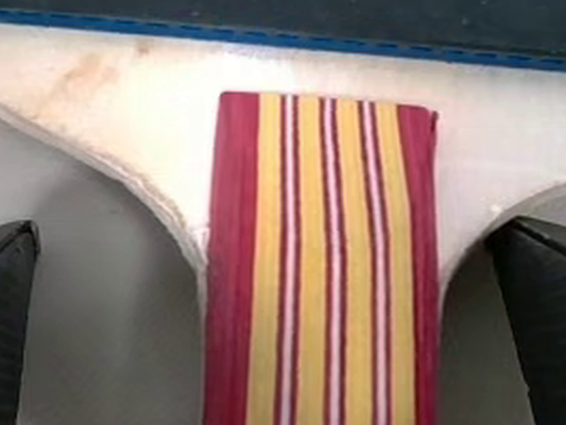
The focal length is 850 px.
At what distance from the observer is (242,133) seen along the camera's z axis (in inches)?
3.64

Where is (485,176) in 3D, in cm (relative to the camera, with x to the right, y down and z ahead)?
(2.3, -0.4, 10.2)

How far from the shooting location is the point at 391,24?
0.101 meters

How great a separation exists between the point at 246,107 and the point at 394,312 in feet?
0.089

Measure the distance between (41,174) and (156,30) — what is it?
0.082ft

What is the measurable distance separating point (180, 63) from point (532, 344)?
5.1 cm

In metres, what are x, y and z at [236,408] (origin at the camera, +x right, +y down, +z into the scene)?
(-0.005, 0.019, 0.081)

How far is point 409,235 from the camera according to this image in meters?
0.090

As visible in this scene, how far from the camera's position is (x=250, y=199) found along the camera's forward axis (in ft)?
0.292

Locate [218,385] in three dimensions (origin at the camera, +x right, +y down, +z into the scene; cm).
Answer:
(-0.6, 1.7, 8.2)

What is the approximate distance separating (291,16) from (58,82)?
0.093ft

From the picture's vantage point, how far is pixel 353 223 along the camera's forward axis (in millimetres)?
89

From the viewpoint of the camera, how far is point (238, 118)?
0.306 ft

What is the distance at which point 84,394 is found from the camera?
0.335 feet

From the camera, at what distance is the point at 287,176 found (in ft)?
0.297

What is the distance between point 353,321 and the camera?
85mm

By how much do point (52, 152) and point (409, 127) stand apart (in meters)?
0.045
